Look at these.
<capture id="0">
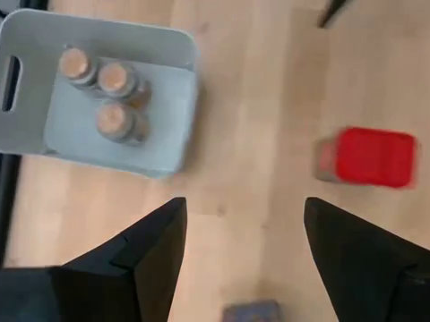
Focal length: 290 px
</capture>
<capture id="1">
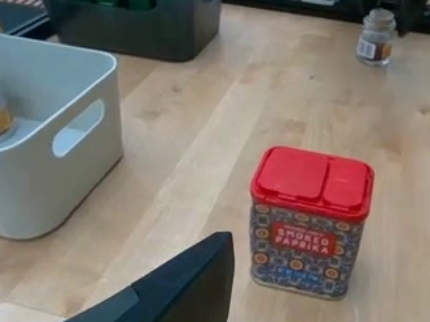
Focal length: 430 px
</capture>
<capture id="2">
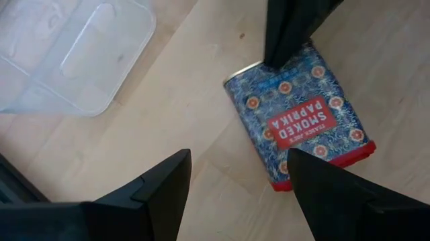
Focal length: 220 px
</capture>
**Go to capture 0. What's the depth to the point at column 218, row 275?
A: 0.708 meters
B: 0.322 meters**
B

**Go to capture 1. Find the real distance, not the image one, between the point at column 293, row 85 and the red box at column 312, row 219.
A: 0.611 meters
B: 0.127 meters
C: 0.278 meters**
C

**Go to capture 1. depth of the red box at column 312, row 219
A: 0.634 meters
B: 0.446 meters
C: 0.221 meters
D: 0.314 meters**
C

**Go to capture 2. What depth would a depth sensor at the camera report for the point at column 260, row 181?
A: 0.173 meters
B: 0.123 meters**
A

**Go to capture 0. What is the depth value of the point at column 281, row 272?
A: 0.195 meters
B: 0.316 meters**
B

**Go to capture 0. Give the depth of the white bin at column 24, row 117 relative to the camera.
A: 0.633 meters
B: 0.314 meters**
B

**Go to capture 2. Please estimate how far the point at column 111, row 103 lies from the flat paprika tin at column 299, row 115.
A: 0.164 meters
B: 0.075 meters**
A

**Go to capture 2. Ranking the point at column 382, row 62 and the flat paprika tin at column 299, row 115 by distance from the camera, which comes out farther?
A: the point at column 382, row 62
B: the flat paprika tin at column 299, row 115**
A

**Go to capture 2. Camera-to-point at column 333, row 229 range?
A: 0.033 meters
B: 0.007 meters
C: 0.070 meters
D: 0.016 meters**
C

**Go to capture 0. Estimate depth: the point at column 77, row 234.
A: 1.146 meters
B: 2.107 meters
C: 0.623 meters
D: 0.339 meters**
D

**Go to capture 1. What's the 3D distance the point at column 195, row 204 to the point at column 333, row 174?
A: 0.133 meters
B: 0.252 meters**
A

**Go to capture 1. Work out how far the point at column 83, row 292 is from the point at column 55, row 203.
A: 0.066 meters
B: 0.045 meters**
A

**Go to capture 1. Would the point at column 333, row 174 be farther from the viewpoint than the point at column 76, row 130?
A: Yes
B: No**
B

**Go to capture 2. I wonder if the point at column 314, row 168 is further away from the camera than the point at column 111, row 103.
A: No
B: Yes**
A

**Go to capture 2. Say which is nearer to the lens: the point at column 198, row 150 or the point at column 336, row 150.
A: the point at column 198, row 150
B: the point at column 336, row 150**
B

